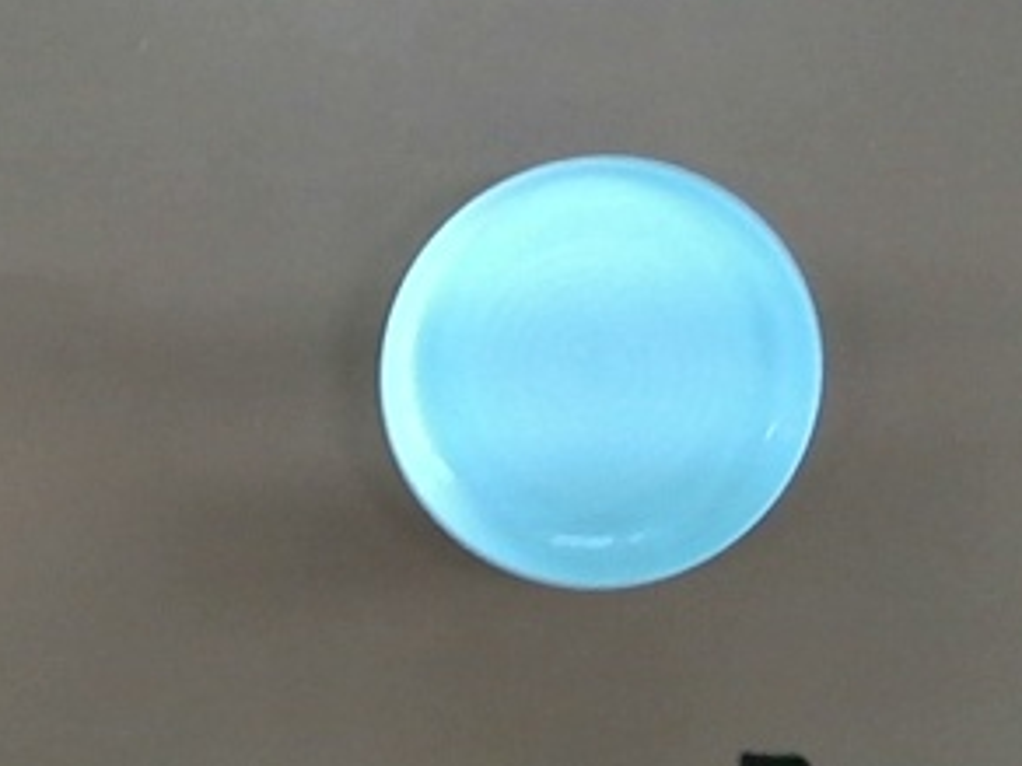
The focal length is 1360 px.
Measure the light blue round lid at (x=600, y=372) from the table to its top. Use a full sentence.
In this pose, the height of the light blue round lid at (x=600, y=372) is 1.5 centimeters.
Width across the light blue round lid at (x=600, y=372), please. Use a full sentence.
Side to side, the width of the light blue round lid at (x=600, y=372) is about 18.3 centimeters.
